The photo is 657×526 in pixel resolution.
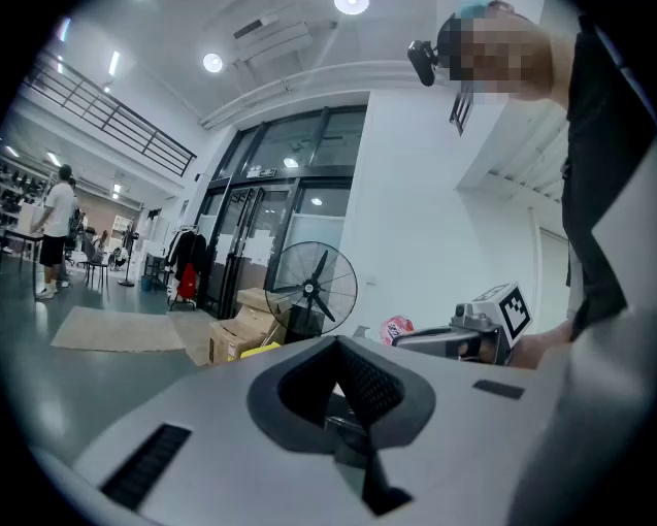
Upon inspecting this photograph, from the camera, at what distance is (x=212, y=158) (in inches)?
112.83

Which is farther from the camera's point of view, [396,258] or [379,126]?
[379,126]

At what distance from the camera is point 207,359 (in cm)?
120.3

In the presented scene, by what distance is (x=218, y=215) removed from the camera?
8.729 feet

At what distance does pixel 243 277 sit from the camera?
226.8 centimetres

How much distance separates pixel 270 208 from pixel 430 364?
2676mm

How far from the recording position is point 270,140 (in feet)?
9.312

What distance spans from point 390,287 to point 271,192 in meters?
2.354

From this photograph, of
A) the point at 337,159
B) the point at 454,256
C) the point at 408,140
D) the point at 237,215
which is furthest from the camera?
the point at 237,215

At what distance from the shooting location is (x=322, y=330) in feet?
4.211

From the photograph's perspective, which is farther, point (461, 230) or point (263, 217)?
point (263, 217)

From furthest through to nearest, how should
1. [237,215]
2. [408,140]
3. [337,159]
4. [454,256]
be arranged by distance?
[237,215], [337,159], [408,140], [454,256]

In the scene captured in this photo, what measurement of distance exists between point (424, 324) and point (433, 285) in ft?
1.212

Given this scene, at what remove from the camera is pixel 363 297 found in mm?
1434

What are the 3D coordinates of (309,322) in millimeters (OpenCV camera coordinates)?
(-166, 528, 1329)

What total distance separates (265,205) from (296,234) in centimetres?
86.8

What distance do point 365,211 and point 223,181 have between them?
3273 mm

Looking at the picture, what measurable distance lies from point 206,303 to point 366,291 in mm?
2902

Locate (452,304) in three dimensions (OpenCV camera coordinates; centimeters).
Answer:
(113.3, 38.8, 117.5)

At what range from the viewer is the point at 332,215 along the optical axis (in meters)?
2.078

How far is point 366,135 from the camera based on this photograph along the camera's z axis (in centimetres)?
171.9

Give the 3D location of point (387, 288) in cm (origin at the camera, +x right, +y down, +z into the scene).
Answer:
(54.7, 23.7, 138.3)

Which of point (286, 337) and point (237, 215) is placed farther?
point (237, 215)
